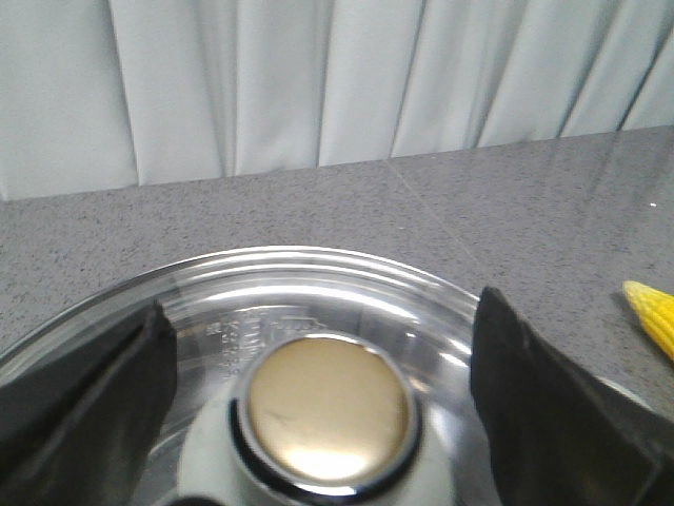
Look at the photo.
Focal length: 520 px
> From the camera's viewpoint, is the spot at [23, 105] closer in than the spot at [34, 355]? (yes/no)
no
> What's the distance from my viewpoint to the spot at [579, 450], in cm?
7.5 cm
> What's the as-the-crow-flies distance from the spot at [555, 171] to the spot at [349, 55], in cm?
30.0 cm
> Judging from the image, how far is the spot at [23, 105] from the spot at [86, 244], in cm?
12.0 cm
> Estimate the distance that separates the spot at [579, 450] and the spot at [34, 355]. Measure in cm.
18.1 cm
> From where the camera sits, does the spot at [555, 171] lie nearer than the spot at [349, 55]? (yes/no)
no
